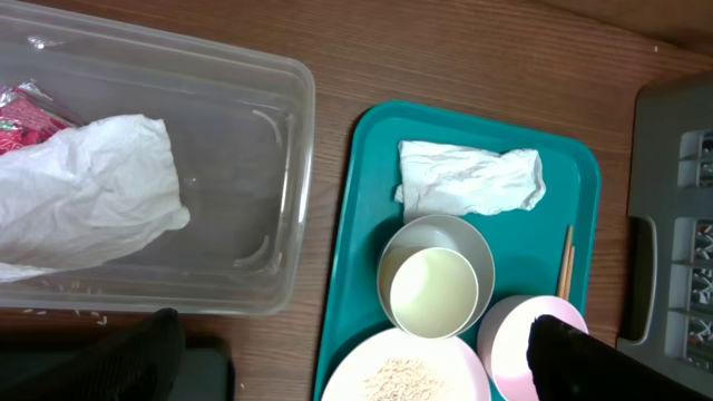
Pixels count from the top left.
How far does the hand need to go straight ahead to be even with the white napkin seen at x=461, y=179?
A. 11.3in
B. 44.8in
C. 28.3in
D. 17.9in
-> A
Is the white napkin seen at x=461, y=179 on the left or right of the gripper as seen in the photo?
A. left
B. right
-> B
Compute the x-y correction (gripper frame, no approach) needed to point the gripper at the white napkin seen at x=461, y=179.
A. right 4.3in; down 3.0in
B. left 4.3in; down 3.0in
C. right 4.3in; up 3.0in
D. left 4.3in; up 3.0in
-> A
